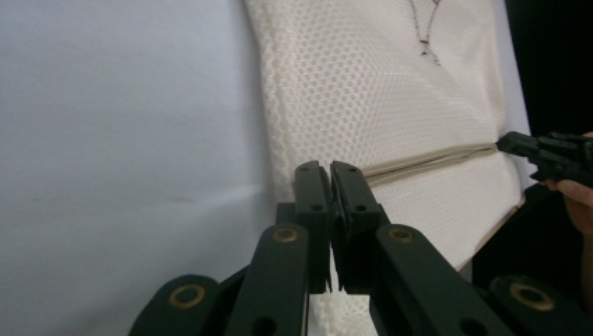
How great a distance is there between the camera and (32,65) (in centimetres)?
8.8

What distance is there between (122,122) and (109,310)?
2.41 inches

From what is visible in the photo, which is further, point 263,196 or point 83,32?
point 263,196

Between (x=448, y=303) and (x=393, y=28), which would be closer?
(x=448, y=303)

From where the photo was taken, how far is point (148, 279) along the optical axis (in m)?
0.105

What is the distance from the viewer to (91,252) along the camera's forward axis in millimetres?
94

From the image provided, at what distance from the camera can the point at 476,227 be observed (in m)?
0.299

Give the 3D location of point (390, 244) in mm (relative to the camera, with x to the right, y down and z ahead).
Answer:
(21, 17, 67)

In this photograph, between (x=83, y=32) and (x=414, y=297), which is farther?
(x=83, y=32)

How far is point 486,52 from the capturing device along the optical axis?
1.298 ft

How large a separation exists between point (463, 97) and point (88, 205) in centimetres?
33.9

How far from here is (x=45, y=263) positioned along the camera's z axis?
87mm

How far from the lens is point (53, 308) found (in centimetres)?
8.7

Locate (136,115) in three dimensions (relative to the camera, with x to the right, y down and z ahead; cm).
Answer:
(-5.6, -1.8, 10.6)

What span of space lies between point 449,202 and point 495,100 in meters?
0.223

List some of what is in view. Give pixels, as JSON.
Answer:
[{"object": "zipper", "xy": [434, 158]}]

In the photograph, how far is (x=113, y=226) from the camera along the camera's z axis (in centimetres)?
9.9

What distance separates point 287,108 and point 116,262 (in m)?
0.083
